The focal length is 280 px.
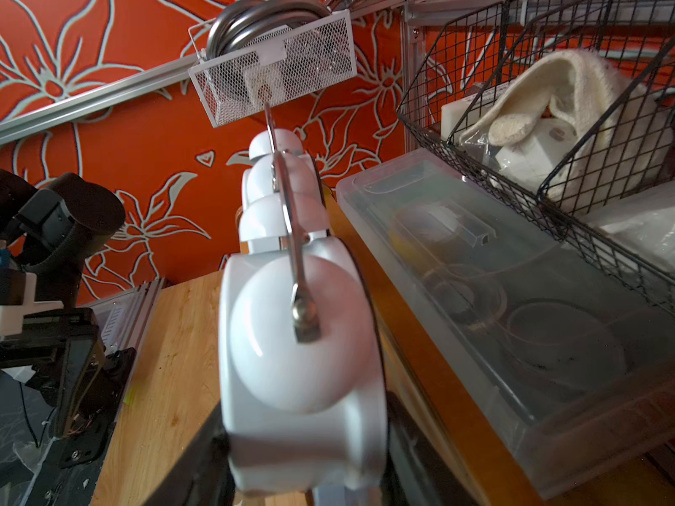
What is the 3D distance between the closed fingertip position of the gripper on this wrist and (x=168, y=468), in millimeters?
472

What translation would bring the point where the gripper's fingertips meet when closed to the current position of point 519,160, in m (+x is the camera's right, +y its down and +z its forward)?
(0.149, -0.116, 0.138)

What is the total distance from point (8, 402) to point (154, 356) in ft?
1.091

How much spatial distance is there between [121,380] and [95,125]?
479mm

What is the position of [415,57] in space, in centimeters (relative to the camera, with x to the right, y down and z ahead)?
(15.6, -37.1, 58.8)

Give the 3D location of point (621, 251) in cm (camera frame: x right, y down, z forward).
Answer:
(14.8, -0.1, 16.7)

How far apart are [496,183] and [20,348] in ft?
1.478

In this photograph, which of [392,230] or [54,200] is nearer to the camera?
[54,200]

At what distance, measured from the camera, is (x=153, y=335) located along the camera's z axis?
607 mm

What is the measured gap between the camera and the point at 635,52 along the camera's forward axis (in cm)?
25.8

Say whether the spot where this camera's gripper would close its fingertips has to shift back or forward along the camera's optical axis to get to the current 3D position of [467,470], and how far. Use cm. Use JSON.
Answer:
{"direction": "forward", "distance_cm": 15.8}

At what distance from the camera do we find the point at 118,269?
2.321 feet

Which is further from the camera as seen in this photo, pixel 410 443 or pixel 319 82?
pixel 319 82

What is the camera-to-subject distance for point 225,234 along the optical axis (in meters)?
0.733

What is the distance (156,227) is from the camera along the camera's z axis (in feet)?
2.206

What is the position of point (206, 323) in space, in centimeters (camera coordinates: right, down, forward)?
(-29.1, 14.5, 60.4)

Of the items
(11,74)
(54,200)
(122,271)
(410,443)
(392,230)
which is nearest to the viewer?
(410,443)

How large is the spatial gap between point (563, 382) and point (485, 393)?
53 mm

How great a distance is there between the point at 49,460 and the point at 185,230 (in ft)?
1.555

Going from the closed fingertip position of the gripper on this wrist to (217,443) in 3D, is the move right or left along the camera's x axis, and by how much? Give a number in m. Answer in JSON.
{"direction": "left", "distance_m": 0.021}

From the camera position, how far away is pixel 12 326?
0.186 metres

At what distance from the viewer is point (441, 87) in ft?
1.837

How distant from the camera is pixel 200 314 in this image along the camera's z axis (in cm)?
62.8

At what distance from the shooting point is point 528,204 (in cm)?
23.0

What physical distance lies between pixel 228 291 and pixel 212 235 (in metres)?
0.720

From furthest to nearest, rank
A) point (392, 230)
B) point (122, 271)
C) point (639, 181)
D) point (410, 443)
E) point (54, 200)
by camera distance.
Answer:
point (122, 271), point (392, 230), point (54, 200), point (639, 181), point (410, 443)

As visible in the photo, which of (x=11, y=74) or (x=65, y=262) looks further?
(x=11, y=74)
